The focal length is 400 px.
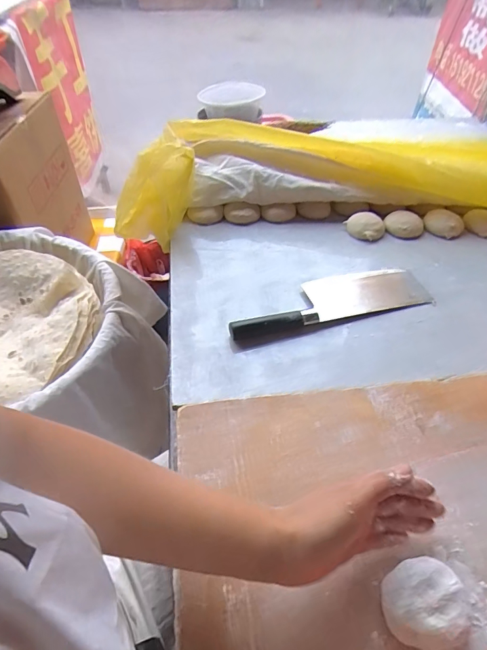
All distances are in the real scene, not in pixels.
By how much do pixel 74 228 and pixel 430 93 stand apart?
1279 millimetres

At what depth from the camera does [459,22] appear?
122.4 centimetres

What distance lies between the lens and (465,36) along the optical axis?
1.23 m

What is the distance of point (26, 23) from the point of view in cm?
120.0

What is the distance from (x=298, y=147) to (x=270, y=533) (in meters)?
0.61

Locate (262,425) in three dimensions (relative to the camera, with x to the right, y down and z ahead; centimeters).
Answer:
(2.0, 10.6, 42.9)

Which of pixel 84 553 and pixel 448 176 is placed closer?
pixel 84 553

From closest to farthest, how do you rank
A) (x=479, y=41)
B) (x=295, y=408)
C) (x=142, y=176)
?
1. (x=295, y=408)
2. (x=142, y=176)
3. (x=479, y=41)

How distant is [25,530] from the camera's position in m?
0.19

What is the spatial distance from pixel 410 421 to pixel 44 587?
14.49 inches

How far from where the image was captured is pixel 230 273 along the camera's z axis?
60.5 cm

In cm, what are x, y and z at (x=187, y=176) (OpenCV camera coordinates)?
(-8.7, -23.1, 62.8)

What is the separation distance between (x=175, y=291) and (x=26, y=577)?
43.0 centimetres

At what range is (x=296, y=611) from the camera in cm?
31.6

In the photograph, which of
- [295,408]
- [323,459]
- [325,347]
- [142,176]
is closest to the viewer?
[323,459]

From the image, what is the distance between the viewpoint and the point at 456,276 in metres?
0.61

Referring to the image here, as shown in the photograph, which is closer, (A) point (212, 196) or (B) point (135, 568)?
(B) point (135, 568)

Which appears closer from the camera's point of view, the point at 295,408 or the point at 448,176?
the point at 295,408

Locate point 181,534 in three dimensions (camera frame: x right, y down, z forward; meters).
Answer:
(-0.043, 0.144, 0.278)

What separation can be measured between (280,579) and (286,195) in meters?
0.57

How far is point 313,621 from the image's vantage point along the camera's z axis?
312mm

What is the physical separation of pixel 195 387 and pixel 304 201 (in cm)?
40.2

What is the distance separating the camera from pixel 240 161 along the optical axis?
0.69m
